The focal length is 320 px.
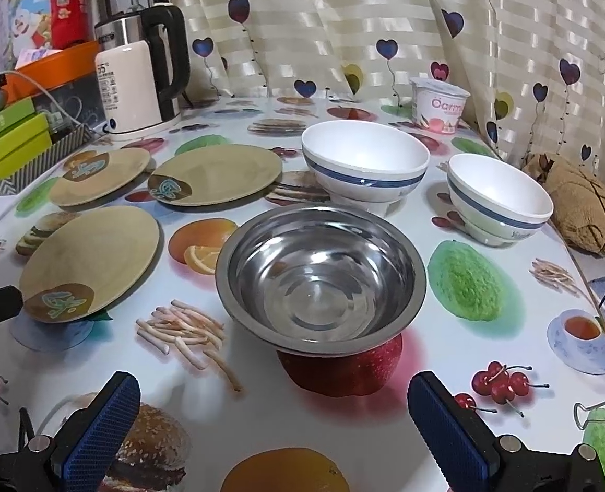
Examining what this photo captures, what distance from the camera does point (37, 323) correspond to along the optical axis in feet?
0.631

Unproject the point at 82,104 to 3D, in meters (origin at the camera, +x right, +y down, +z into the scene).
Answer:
(-0.491, -0.348, 0.561)

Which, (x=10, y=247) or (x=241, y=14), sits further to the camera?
(x=241, y=14)

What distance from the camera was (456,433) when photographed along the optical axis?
2.66 inches

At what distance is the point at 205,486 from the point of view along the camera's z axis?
0.400 feet

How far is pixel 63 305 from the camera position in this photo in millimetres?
198

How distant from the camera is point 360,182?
0.231m

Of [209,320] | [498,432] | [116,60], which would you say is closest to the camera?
[498,432]

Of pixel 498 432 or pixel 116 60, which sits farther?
pixel 116 60

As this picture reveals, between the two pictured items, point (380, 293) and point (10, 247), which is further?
point (10, 247)

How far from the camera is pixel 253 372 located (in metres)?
0.177

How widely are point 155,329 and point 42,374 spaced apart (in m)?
0.098

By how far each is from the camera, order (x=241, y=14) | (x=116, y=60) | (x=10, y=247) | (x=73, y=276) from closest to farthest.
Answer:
(x=73, y=276), (x=10, y=247), (x=116, y=60), (x=241, y=14)

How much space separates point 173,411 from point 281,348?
0.076 metres

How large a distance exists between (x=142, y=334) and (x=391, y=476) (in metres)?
0.180

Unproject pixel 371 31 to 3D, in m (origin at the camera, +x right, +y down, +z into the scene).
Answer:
(0.150, -0.443, 0.541)

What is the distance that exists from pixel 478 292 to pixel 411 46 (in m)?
0.562

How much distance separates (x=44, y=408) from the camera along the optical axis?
139mm

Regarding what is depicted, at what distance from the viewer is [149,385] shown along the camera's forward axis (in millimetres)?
165

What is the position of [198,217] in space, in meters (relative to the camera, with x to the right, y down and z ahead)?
(-0.099, -0.029, 0.298)

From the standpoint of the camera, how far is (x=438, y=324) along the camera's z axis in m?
0.206

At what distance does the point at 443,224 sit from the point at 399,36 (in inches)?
19.03

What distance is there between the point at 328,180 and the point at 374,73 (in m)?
0.501
